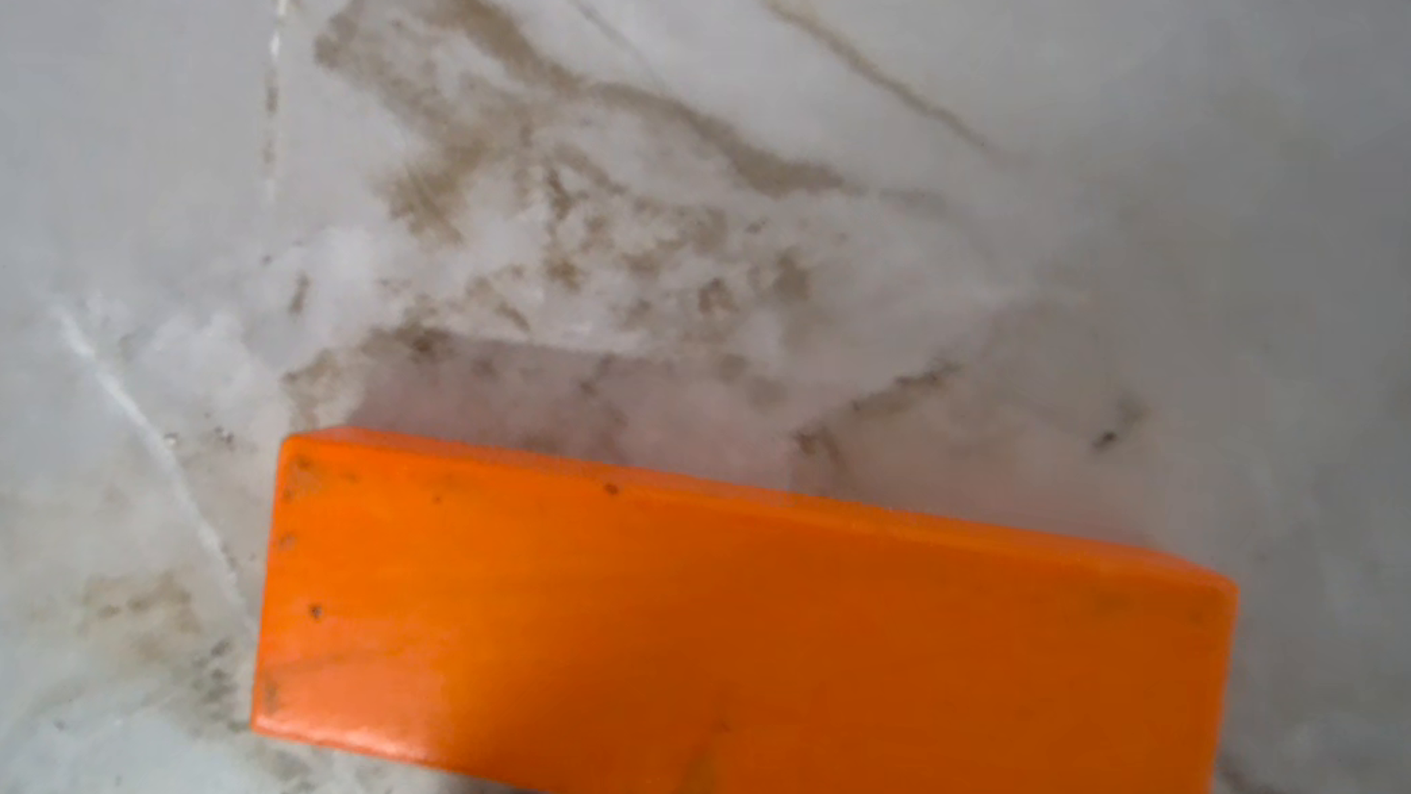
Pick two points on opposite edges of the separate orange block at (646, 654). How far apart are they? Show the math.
True span ≈ 8.7 cm
Opposite edges: (265, 594), (1214, 745)
Span in pixels = √((1214 − 265)² + (745 − 594)²) = 961 px
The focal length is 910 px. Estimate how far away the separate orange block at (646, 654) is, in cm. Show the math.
Depth = focal length × true span ÷ span in pixels = 910 × 8.7 ÷ 961 = 8.2 cm
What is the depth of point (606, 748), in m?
0.09
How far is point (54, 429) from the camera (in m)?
0.11
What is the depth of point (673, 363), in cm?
9.9
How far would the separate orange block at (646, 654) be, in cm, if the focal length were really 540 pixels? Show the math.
Depth = focal length × true span ÷ span in pixels = 540 × 8.7 ÷ 961 = 4.9 cm
